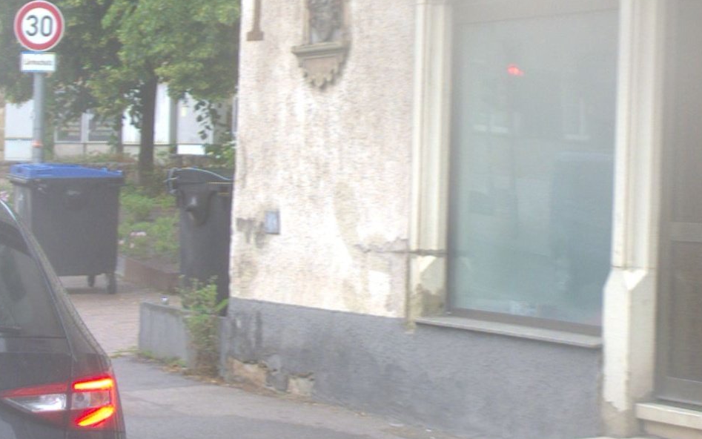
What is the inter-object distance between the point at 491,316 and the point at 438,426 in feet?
2.36

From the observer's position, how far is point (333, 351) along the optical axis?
15.6m

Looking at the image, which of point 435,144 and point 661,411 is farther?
point 435,144

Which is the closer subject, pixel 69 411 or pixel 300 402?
pixel 69 411

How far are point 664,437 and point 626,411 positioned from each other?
0.26 metres

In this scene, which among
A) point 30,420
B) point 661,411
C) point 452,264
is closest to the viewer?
point 30,420

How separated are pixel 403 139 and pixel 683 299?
2986mm

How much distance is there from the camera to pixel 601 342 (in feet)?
41.9

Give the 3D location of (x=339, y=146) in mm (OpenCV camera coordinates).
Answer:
(-68, -450, 15682)

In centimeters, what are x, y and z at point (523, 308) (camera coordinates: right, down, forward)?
(98, 50, 1444)

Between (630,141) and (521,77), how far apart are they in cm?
231

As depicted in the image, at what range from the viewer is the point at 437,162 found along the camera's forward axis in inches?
569

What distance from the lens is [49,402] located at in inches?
266

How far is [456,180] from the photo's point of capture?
47.2ft

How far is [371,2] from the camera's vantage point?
50.0 ft

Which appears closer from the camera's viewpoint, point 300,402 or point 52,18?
point 300,402

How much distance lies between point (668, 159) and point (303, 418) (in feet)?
11.3

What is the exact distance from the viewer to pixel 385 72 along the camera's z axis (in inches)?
592

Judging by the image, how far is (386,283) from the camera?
1504cm

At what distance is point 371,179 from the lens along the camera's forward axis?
1521 centimetres

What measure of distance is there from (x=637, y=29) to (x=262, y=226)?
5.15 metres

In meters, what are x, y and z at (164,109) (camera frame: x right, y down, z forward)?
(-2.71, -1.59, 36.73)

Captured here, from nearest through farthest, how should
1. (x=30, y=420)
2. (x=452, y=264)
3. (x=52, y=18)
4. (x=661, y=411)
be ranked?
(x=30, y=420), (x=661, y=411), (x=452, y=264), (x=52, y=18)
